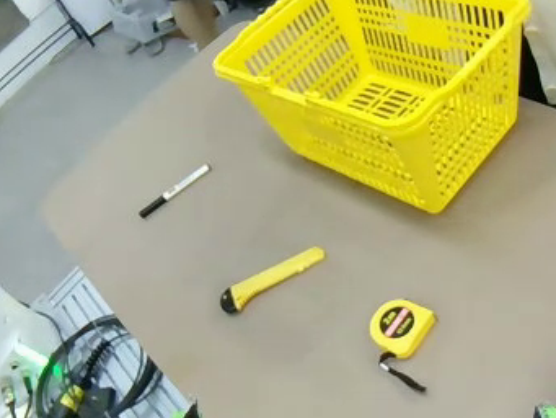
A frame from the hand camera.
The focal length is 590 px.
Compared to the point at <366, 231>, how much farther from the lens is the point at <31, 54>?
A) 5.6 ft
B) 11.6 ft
B
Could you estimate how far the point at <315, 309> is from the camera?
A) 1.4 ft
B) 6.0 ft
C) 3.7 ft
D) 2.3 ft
D
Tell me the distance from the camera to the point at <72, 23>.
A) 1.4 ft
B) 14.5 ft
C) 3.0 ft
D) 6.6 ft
B
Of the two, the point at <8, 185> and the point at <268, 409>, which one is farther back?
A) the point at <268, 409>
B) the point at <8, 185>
B
